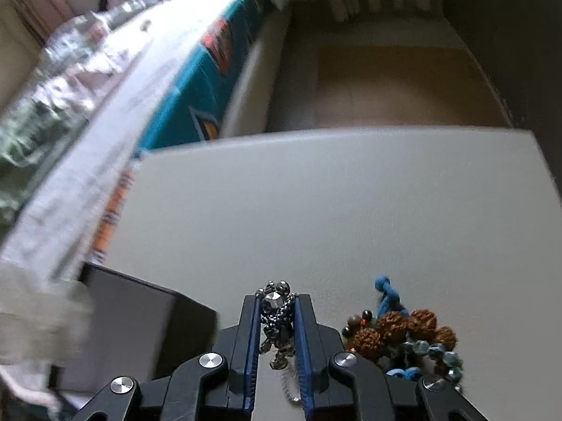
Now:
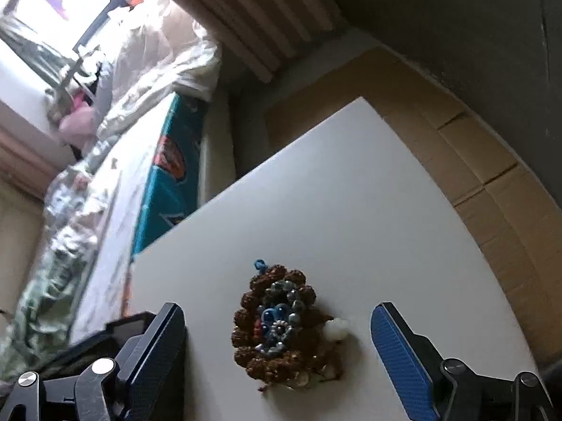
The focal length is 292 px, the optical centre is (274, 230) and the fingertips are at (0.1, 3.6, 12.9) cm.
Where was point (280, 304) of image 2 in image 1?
[414, 368]
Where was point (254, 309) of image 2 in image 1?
[375, 359]
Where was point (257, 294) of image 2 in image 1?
[385, 340]
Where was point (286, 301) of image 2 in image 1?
[421, 366]
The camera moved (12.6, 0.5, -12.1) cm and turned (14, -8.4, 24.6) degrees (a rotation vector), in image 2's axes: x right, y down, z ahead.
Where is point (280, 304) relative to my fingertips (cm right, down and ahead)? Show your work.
In image 1: (414, 368)
Lens distortion: too large to triangulate
Depth ≈ 23.1 cm
Right of the camera = (x − centre x) × depth ÷ focal length = (280 − 274) × 23.1 ÷ 292 = 0.5 cm
Down from the camera = (y − centre y) × depth ÷ focal length = (304 − 230) × 23.1 ÷ 292 = 5.9 cm
Offset = (right, down, depth) − fingertips = (0.5, 5.9, 23.1) − (0.1, 3.6, 12.9) = (0.4, 2.3, 10.2) cm
Is that point where the fingertips would close? no
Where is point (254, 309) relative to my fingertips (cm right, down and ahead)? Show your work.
In image 1: (375, 359)
Lens distortion: large, but it mostly cancels out here
Without the rotation = (375, 359) rotated by (-14, 8.4, -24.6) degrees = (517, 389)
Parallax in x = 517 − 254 = 263 px
Pixels from centre = 517 − 274 = 243 px
Depth = (focal length × move right − pixels from centre × move ahead) ÷ parallax = (292 × 12.6 − 243 × (-12.1)) ÷ 263 = (3679.2 − (-2940.3)) ÷ 263 = 6619.5 ÷ 263 = 25.2 cm
Right of the camera ≈ -1.8 cm
Down from the camera ≈ 7.0 cm
Offset = (right, down, depth) − fingertips = (-1.8, 7.0, 25.2) − (0.1, 3.6, 12.9) = (-1.9, 3.4, 12.3) cm
Is that point where the fingertips would close? no
